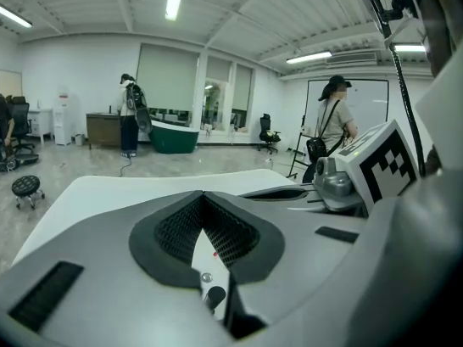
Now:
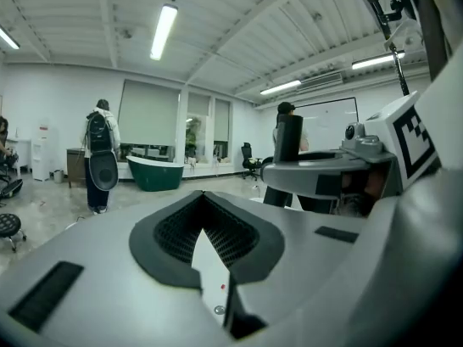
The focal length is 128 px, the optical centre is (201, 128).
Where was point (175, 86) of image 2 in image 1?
[194, 49]
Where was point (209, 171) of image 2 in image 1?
[224, 139]
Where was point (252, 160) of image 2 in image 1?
[269, 133]
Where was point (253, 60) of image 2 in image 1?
[280, 23]
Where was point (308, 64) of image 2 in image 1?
[341, 36]
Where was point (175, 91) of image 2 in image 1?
[194, 54]
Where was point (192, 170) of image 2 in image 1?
[207, 137]
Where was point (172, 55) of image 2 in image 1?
[189, 14]
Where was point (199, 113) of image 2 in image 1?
[219, 78]
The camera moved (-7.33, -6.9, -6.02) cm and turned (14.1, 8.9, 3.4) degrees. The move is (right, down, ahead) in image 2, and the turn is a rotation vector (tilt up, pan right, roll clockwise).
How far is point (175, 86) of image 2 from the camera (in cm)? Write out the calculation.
In image 1: (194, 49)
Lens distortion: too large to triangulate
Depth ≈ 358.7 cm
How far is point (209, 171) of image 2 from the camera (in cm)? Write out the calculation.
In image 1: (224, 139)
Lens distortion: small
With the camera's turn undone = (224, 139) rotated by (-14.1, -8.9, -3.4) degrees = (206, 171)
Disparity in x = 206 − 209 = -3 px, too small to triangulate
Depth ≈ 380.1 cm
